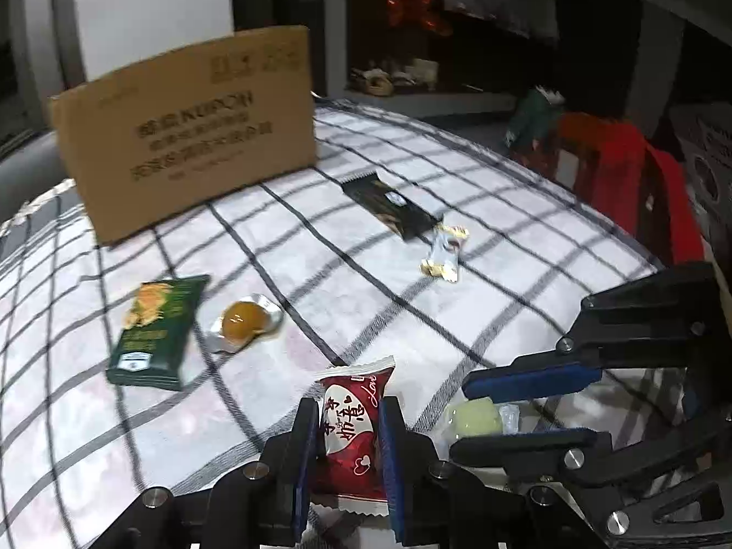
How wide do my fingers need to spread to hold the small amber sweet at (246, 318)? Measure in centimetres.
2.6 cm
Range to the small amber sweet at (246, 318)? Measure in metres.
0.180 m
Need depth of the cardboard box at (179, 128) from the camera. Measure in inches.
8.6 in
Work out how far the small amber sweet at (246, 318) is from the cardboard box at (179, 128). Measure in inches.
7.2 in
